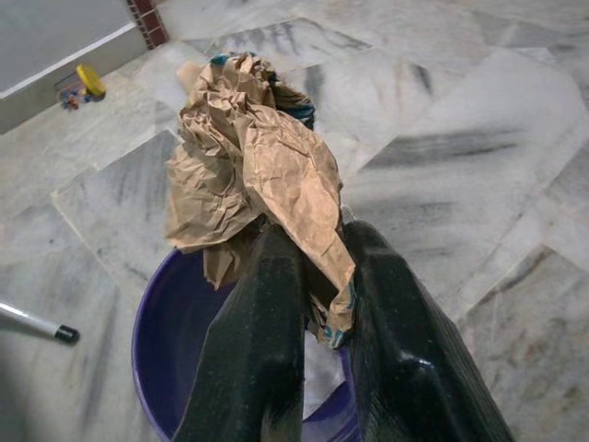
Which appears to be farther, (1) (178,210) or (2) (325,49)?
(2) (325,49)

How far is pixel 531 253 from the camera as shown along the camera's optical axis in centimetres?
76.1

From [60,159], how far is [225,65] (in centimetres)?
106.5

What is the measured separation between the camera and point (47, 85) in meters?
1.052

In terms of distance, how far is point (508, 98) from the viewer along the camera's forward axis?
0.961 meters

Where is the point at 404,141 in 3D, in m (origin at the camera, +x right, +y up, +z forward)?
(0.270, 0.188, 0.916)

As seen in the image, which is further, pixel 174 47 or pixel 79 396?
pixel 174 47

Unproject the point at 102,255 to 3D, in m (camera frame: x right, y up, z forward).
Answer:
(-0.437, -0.087, 0.835)

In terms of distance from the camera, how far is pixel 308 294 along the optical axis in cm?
7.3

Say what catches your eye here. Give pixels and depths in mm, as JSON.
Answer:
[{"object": "crumpled brown paper wad", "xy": [252, 175], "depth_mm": 94}]

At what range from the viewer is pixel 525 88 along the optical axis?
975mm

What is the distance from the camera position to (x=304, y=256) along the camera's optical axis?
75 millimetres

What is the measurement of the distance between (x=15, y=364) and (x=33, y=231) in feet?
1.008

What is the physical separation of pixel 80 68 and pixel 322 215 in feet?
3.927

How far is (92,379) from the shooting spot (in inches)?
27.79

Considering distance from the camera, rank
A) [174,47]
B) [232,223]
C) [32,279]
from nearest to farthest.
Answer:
[232,223]
[32,279]
[174,47]

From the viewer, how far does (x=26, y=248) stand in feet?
2.834

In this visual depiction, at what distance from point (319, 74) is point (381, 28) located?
27.9 cm
